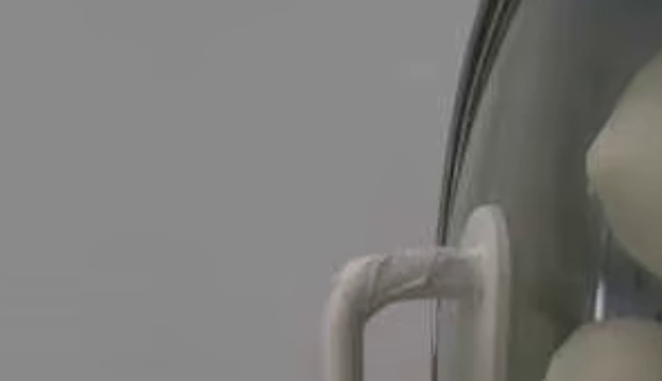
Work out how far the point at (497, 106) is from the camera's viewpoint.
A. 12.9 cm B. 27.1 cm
B

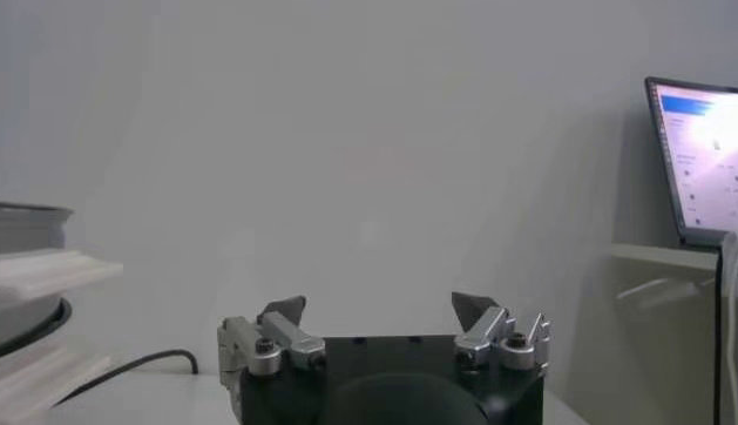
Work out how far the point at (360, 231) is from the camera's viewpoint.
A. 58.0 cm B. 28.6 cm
A

